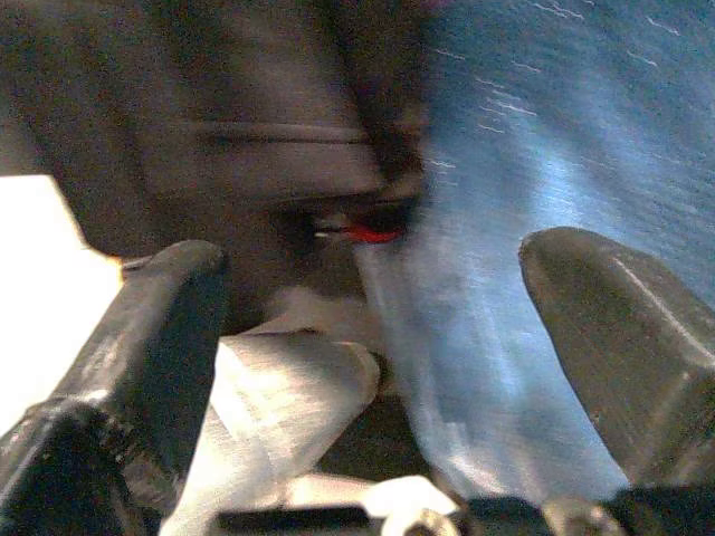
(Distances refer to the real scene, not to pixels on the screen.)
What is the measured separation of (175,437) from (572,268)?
0.074m

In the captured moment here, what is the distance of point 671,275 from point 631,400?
0.021m

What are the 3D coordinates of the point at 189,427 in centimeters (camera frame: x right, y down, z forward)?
(-2.8, 2.8, 7.5)

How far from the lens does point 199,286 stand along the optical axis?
0.078 metres

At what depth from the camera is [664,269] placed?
0.074m

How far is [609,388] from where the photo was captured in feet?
0.244

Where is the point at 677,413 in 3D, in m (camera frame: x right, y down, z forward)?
(0.044, 0.021, 0.063)

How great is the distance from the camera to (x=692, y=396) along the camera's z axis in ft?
0.197

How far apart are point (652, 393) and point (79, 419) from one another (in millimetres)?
76

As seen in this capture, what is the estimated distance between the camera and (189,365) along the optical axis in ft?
0.240

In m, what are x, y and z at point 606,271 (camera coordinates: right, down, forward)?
(0.041, 0.002, 0.074)

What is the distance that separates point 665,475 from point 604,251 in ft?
0.116

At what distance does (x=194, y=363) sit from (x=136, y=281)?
0.016 m

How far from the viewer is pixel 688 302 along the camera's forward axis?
0.067m

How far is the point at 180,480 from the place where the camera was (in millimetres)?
73

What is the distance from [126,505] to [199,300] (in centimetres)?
3.2

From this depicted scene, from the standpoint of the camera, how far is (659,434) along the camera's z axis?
6.6 cm

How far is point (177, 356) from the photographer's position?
0.068 meters
